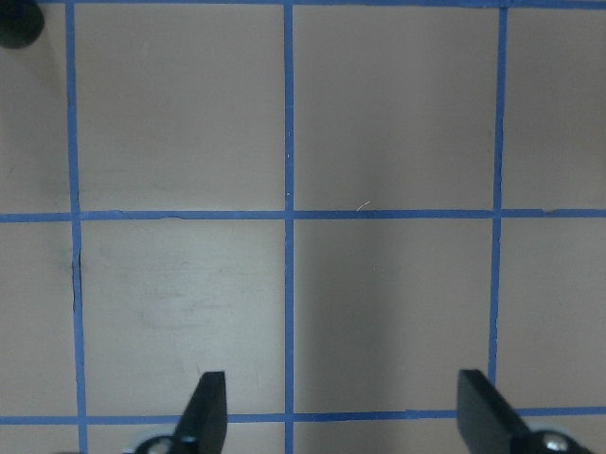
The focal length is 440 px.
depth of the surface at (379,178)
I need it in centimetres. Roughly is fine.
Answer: Its depth is about 50 centimetres.
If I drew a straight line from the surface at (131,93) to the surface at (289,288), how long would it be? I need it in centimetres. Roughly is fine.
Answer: roughly 28 centimetres
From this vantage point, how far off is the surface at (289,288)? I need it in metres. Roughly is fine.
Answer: Depth: 0.51 metres.
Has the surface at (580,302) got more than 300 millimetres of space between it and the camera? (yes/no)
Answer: Yes
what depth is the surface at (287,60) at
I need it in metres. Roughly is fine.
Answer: Close to 0.49 metres.
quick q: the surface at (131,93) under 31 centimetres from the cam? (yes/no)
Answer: No
